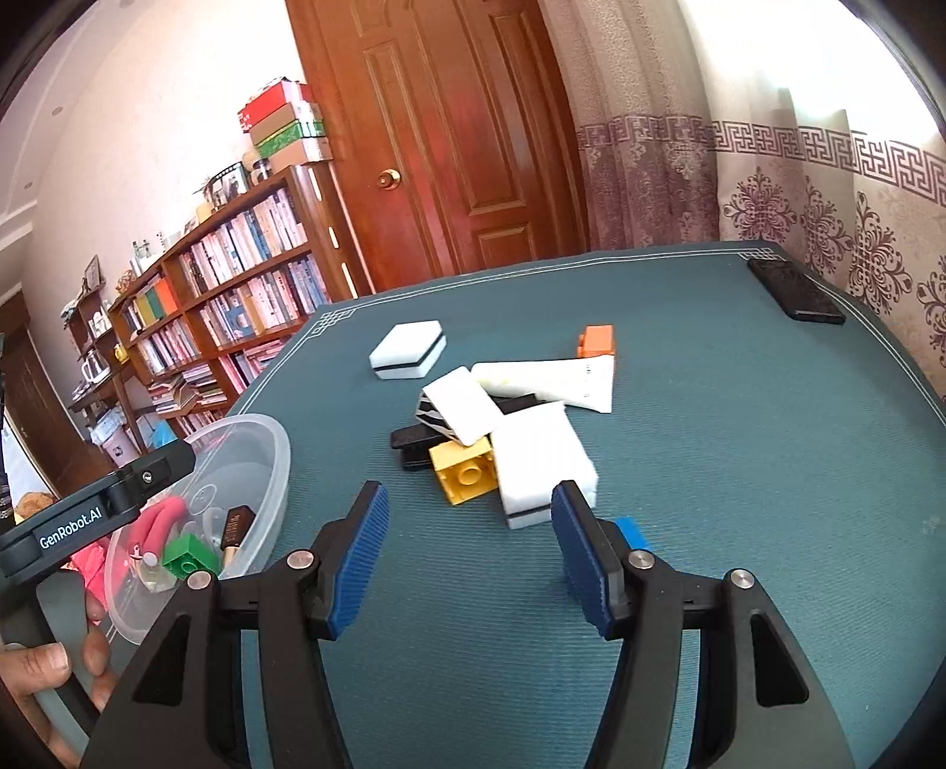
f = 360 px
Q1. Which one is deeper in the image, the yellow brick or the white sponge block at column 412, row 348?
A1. The white sponge block lies farther out.

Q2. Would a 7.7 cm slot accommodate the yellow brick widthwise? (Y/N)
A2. Y

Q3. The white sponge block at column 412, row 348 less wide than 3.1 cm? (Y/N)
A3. N

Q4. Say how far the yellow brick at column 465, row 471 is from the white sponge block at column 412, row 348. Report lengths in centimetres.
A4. It comes to 14.6 cm.

